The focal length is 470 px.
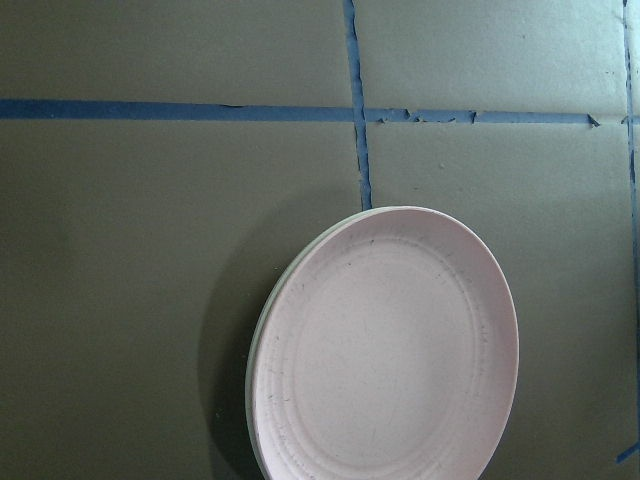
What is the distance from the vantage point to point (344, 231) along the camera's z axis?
28.8cm

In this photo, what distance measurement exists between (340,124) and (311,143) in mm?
29

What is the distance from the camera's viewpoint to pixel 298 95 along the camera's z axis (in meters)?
0.316

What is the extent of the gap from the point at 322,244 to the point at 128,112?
132 mm

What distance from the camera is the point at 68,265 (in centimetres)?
24.7

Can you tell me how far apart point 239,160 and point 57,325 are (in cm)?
13.9

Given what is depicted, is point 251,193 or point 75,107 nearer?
point 75,107

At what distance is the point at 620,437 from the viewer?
54.7cm

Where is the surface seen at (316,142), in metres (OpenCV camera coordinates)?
(-0.003, -0.070, 0.324)

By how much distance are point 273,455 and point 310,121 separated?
8.58 inches

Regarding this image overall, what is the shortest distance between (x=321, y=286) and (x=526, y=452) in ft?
1.002

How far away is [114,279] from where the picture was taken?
259 millimetres

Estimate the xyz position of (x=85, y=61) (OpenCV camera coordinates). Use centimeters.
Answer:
(-12.6, -9.7, 24.9)

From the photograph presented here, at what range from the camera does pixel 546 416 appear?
0.470m

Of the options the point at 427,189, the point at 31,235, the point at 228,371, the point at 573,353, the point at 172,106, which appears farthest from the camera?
the point at 573,353

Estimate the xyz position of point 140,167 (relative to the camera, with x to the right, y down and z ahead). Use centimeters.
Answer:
(-10.2, -4.3, 26.5)

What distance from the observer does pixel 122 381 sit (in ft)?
0.860

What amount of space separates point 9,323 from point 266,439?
15.2 cm

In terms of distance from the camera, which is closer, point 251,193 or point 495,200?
point 251,193

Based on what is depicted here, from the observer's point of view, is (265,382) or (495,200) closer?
(265,382)

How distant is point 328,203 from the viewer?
330mm

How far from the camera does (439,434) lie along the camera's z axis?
1.215 ft

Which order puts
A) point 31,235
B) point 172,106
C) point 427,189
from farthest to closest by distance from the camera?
point 427,189 → point 172,106 → point 31,235
